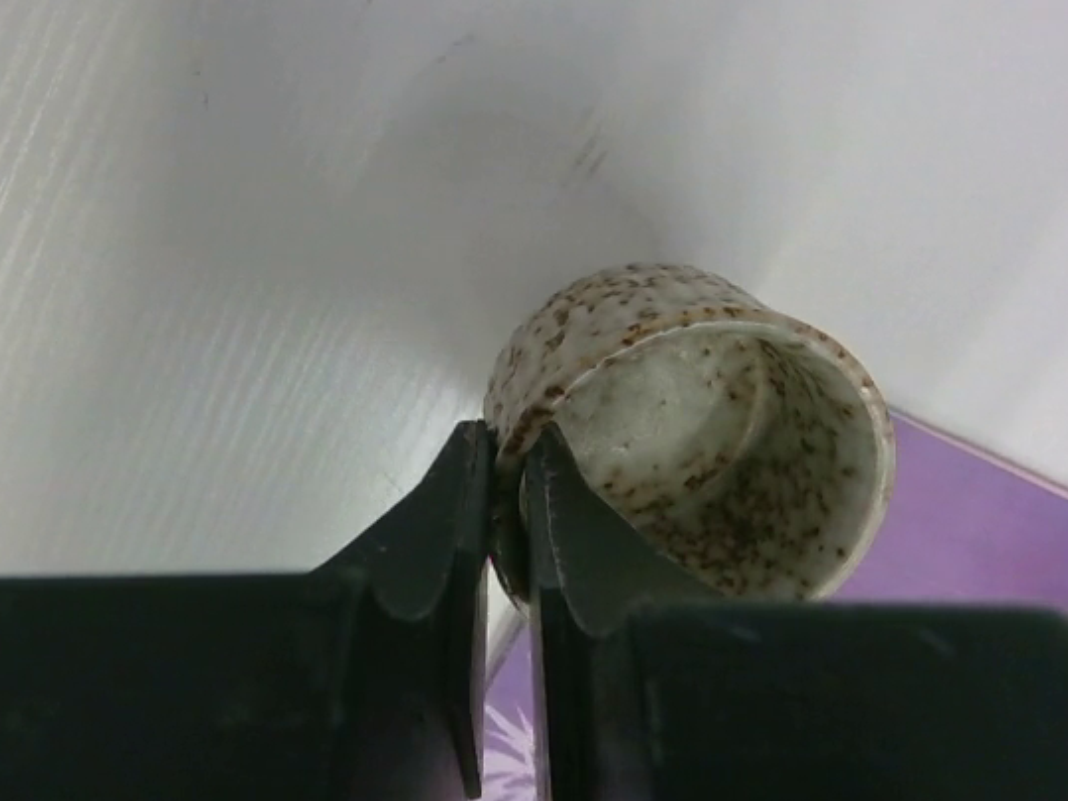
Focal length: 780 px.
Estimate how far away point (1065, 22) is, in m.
0.188
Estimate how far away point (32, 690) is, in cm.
3.1
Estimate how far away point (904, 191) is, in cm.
19.3
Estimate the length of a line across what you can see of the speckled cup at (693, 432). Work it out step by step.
True span ~ 6.6 cm
Edges: (498, 435), (890, 429)
Apparent span = sqrt((890 - 498)**2 + (435 - 429)**2) = 392 px
